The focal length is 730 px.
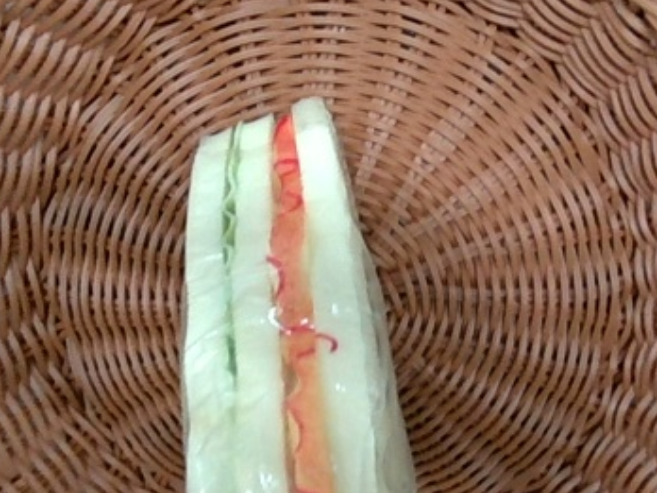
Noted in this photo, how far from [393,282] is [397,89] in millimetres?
68

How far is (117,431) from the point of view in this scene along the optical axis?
0.29 meters

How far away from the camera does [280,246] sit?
20.9cm

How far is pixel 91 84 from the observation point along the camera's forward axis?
0.27m

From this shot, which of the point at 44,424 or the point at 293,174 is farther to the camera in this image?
the point at 44,424

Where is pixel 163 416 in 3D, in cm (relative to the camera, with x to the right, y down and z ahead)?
(-6.4, 6.6, 28.5)

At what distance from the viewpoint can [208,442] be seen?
0.596ft

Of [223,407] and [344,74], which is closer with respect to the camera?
[223,407]

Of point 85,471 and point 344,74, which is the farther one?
point 85,471

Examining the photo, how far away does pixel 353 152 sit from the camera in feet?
0.85

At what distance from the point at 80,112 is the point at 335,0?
0.10 meters

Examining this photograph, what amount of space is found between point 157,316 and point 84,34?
0.10 m

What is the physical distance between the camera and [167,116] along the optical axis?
0.871 feet

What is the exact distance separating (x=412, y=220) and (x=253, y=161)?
0.06 metres

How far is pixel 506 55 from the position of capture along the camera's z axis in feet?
0.82

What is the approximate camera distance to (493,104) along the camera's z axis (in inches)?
9.97

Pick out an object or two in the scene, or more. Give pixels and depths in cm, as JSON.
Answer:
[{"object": "sandwich", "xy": [284, 399], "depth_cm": 18.3}]

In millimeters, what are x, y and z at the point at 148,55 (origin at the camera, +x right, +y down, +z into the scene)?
(-62, -66, 264)
